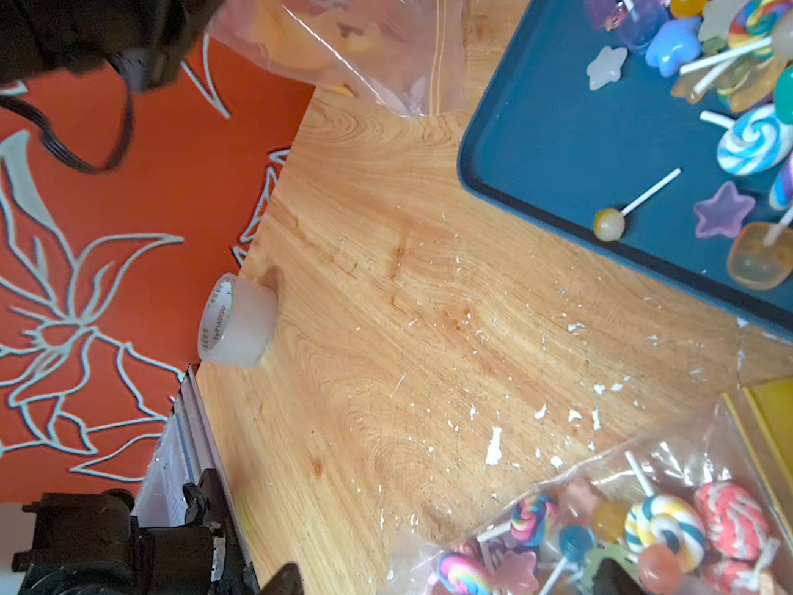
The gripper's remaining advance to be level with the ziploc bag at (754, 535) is 3.8 cm.
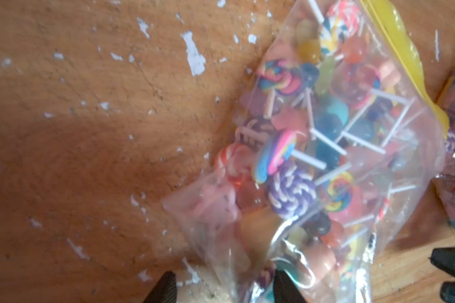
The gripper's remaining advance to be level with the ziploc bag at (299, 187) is 2.2 cm.
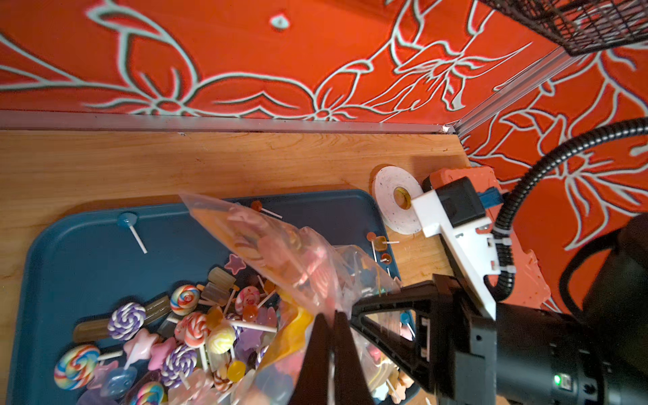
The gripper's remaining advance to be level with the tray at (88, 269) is 9.3 cm.
